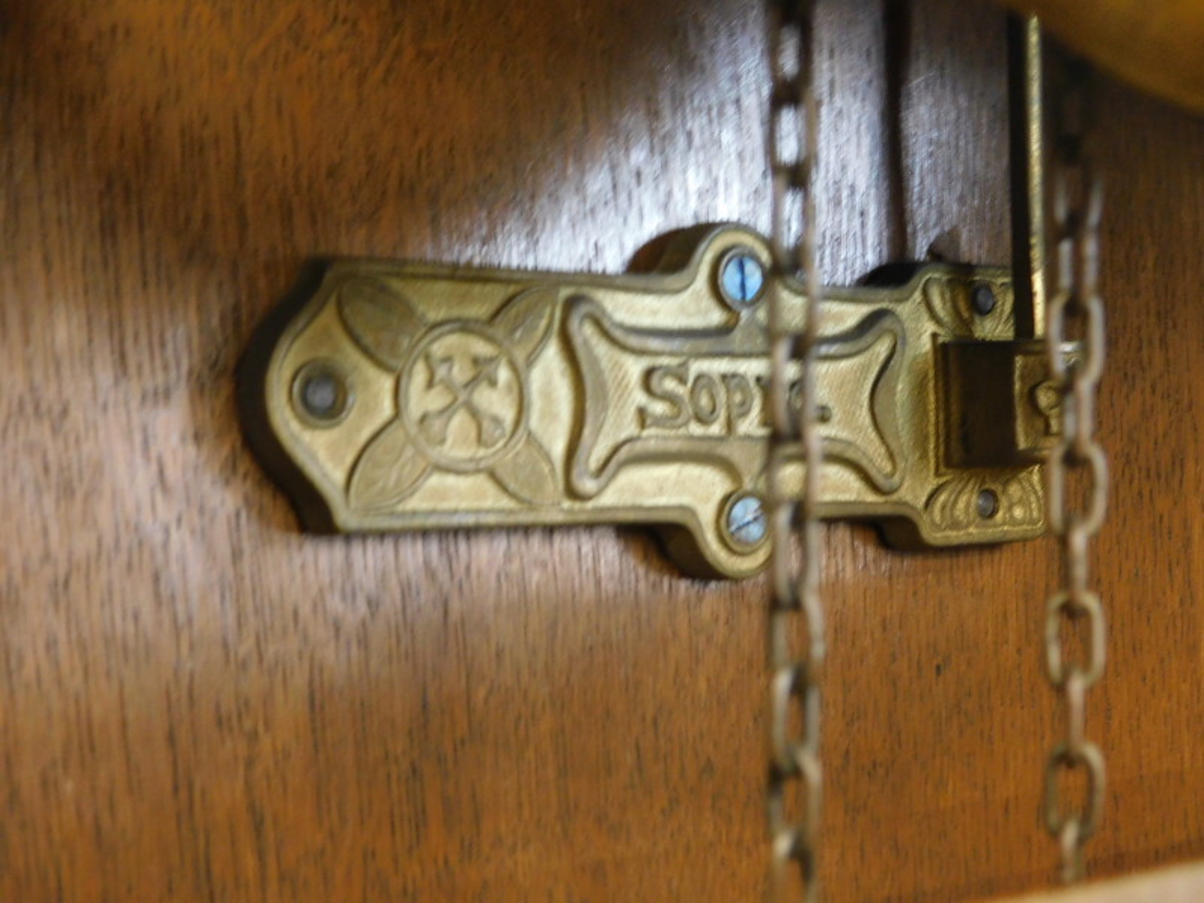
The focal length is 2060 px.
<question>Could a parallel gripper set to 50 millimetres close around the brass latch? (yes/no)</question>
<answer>Yes.</answer>
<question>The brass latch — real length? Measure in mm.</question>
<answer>Probably 90 millimetres.</answer>
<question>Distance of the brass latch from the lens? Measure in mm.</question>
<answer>Close to 228 millimetres.</answer>
